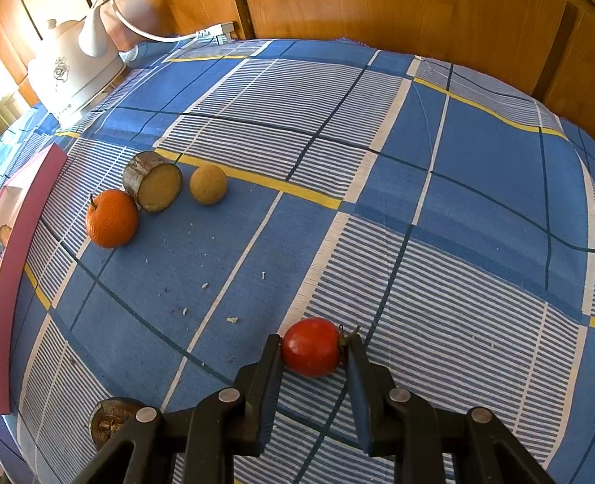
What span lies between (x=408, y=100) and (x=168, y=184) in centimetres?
18.9

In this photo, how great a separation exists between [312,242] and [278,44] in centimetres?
26.5

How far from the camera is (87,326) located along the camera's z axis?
139mm

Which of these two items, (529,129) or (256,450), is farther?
(529,129)

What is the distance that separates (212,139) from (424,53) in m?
0.257

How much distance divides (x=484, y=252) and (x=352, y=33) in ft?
0.975

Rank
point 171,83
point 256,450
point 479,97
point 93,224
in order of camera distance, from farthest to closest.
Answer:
point 171,83, point 479,97, point 93,224, point 256,450

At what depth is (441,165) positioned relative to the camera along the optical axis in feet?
0.516

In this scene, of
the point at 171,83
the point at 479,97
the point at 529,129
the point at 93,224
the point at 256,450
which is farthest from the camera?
the point at 171,83

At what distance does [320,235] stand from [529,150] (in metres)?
0.188

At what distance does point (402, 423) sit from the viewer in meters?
0.062

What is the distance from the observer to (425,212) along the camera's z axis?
0.469ft

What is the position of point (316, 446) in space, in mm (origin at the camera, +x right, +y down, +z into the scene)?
(7, 89, 97)

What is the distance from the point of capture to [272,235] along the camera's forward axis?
150 millimetres

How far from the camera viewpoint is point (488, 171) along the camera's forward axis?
0.151 meters

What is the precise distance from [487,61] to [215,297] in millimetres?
350

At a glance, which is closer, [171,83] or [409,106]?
[409,106]

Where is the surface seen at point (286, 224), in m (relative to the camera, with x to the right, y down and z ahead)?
(-0.006, -0.010, 0.152)

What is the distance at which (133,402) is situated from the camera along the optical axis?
10.4 centimetres

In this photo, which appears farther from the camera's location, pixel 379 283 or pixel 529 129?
pixel 529 129

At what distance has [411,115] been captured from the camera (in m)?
0.181

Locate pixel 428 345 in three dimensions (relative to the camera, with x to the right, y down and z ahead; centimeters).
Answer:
(6.1, 4.8, 11.2)

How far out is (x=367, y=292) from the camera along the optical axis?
0.421 ft
